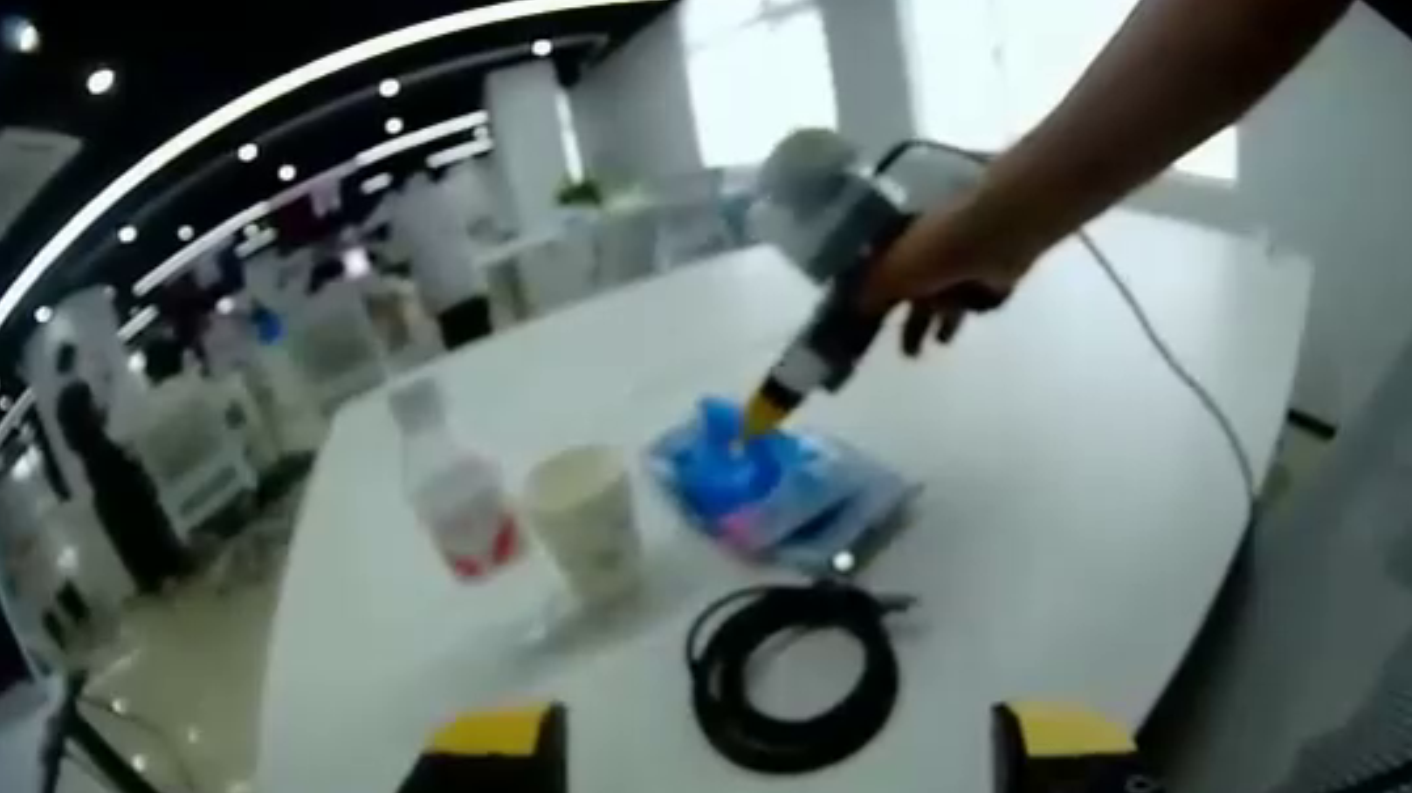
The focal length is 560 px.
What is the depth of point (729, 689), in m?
0.262
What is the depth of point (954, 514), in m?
0.366
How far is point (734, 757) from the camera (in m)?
0.234
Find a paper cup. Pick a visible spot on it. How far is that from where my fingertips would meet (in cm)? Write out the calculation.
Where the fingertips would meet: pixel (761, 693), depth: about 12.4 cm
Paper cup: pixel (577, 493), depth: about 30.1 cm
Forward = object depth - fingertip depth = 30.1 - 12.4 = 17.7 cm
Right of the fingertips: about -10.7 cm
Down from the fingertips: about -4.2 cm
Total distance = sqrt(forward^2 + right^2 + down^2) = sqrt(17.7^2 + (-10.7)^2 + (-4.2)^2) = 21.1 cm
